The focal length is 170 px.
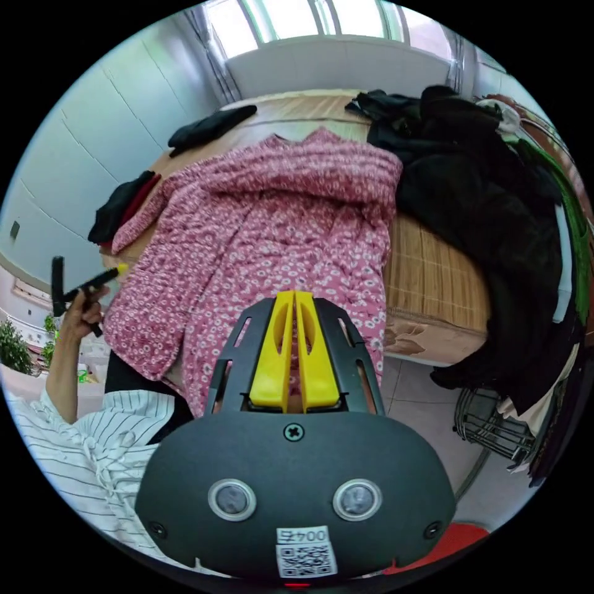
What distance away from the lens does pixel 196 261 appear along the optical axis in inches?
12.59

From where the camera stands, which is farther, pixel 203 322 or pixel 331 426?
pixel 203 322

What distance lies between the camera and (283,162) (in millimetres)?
300

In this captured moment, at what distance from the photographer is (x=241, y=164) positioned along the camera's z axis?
1.131 feet

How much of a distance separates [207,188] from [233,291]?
321mm

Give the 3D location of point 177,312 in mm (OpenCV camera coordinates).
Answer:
(-245, 17, 300)

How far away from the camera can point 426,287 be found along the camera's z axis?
10.21 inches

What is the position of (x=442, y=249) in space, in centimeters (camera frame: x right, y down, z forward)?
(28.8, -10.9, 27.1)

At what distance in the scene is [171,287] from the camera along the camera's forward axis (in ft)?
1.04

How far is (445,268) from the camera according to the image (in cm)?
26.0

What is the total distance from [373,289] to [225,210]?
35.9cm

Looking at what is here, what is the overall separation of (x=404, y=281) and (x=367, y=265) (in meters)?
0.08

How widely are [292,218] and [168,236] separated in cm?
34.5

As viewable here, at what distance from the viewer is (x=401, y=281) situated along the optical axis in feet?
0.89

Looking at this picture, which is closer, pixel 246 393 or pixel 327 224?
pixel 246 393

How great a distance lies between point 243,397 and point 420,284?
318 mm

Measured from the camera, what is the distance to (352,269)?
10.13 inches

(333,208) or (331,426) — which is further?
(333,208)

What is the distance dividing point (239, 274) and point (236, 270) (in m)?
0.01

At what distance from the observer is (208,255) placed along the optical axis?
0.32m

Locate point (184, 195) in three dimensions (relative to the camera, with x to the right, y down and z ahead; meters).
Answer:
(-0.341, -0.322, 0.391)
